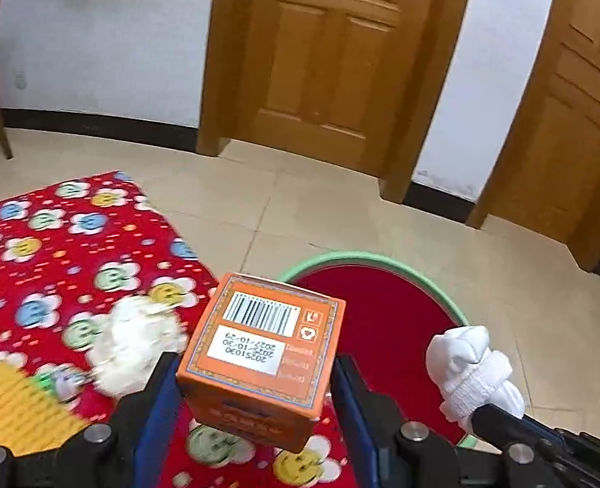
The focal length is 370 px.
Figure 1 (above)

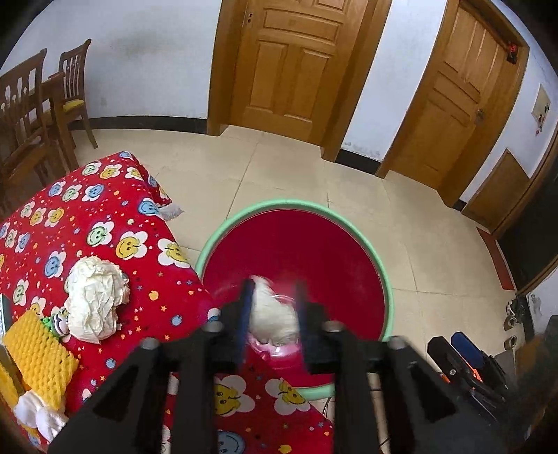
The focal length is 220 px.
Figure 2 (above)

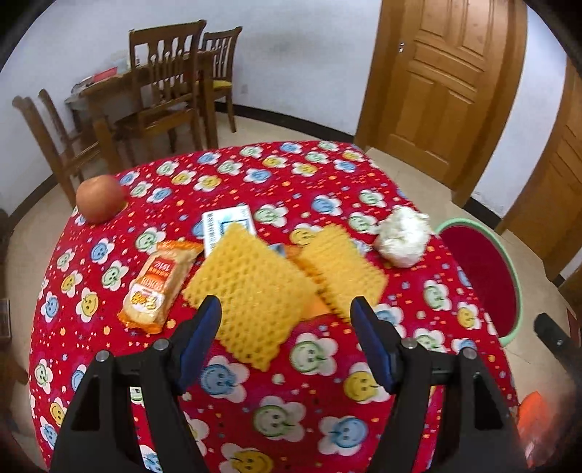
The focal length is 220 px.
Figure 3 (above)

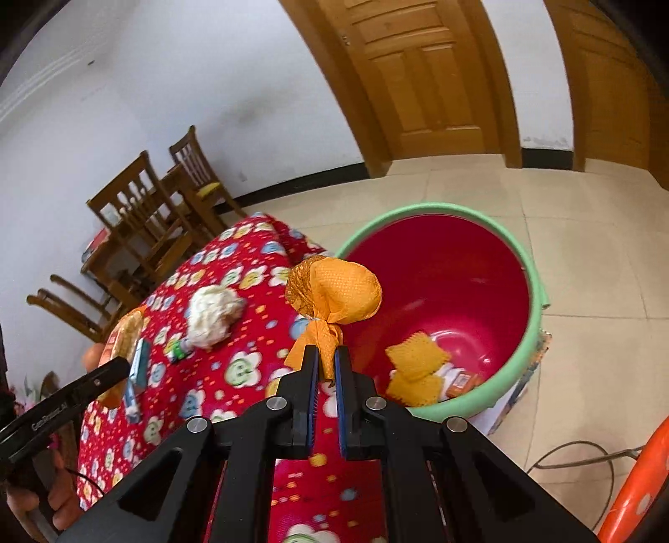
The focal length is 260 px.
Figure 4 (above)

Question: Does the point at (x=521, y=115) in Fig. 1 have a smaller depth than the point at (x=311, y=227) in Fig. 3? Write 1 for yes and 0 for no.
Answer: 0

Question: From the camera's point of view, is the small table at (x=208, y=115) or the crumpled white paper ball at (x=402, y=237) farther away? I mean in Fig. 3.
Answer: the small table

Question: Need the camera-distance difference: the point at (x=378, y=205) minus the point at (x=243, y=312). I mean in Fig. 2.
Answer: ~119.1 centimetres

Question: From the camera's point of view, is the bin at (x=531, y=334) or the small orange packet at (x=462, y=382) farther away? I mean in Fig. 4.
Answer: the small orange packet

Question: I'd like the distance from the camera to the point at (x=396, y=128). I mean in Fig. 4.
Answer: ~143.1 centimetres

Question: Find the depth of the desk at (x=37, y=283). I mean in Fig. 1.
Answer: ~25.0 centimetres

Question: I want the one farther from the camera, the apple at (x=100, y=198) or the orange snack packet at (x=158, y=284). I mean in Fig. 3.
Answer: the apple

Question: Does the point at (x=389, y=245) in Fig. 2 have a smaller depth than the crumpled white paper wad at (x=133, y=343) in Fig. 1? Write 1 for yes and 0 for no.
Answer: 0

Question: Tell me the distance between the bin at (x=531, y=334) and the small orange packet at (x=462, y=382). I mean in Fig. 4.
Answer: ~20.4 centimetres

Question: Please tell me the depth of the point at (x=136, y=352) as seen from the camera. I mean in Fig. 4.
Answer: ~29.1 centimetres

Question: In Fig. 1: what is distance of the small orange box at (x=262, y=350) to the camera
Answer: ~10.4 centimetres

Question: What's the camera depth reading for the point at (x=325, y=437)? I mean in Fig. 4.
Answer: ~14.3 centimetres

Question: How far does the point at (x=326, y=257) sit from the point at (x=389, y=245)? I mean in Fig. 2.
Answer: ~89.5 centimetres

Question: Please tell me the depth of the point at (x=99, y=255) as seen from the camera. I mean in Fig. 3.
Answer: ~20.0 centimetres

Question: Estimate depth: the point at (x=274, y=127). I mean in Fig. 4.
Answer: ~152.9 centimetres

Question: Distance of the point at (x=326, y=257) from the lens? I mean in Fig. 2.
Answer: ~34.2 centimetres

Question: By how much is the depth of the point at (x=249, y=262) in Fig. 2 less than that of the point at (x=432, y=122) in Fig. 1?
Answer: 110.4 centimetres

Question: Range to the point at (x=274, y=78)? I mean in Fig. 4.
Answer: ~120.6 centimetres

